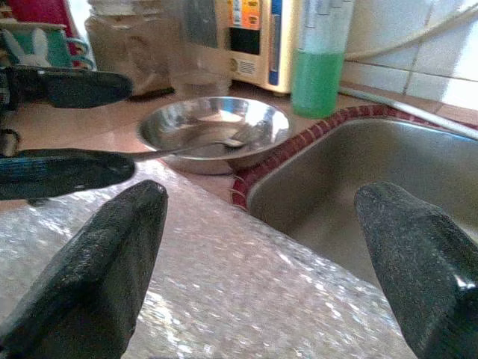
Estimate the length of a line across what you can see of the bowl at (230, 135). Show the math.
Physical size ≈ 15.1 cm
Edges: (138, 135), (290, 135)
Size in pixels = 290 − 138 = 152 px
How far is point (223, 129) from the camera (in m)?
0.362
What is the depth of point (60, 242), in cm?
19.7
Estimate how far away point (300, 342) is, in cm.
13.7
